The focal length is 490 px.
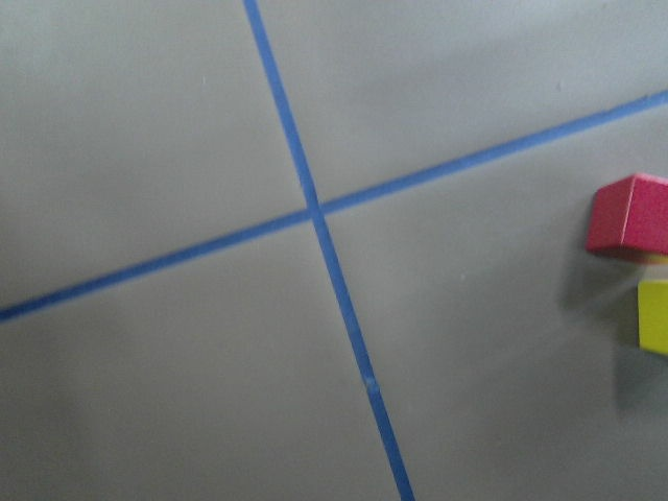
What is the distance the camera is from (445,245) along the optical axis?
1.210 ft

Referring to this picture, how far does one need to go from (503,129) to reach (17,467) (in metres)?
0.452

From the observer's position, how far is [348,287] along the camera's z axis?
369 millimetres

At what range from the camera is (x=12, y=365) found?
0.372 m

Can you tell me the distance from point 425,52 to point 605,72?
0.139 meters

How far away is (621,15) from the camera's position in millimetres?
374

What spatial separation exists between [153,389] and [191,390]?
0.029 metres

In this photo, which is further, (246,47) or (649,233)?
(246,47)

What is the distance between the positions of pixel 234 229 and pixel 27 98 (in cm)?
19.6

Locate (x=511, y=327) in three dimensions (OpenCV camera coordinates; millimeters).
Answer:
(133, 55, 364)

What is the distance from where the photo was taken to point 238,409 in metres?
0.366

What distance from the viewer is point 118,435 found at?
36.7 centimetres

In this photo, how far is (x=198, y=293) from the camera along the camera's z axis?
372 millimetres

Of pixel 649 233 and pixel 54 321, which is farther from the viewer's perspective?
pixel 54 321

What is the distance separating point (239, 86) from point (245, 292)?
0.161 m

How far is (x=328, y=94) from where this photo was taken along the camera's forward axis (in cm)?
37.6

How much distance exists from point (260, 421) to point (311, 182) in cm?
18.5

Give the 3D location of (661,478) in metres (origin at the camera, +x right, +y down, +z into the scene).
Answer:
(0.242, 0.167, 0.356)

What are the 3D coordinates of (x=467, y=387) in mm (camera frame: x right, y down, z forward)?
(99, 101, 363)

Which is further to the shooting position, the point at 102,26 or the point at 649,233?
the point at 102,26

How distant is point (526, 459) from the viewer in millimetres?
359
